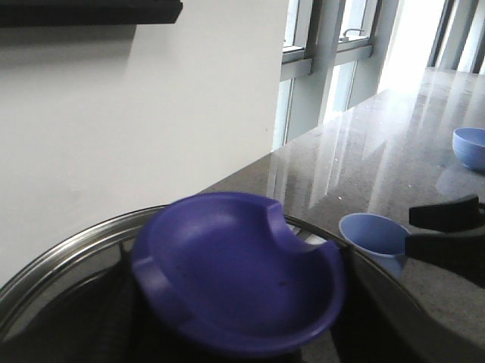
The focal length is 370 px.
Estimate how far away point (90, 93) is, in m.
0.43
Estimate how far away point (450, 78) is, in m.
1.78
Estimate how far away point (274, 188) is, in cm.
70.2
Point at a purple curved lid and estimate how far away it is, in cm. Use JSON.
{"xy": [236, 276], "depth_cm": 10.0}
